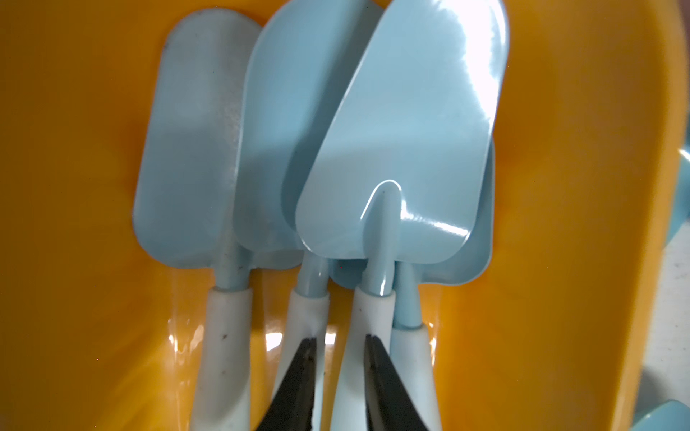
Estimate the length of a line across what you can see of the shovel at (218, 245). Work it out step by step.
Real size ≈ 13.6 cm
Opposite edges: (177, 24), (249, 410)
Size in pixels = sqrt((249 - 177)^2 + (410 - 24)^2) = 393 px
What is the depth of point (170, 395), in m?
0.114
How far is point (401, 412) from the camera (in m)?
0.061
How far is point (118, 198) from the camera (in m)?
0.089
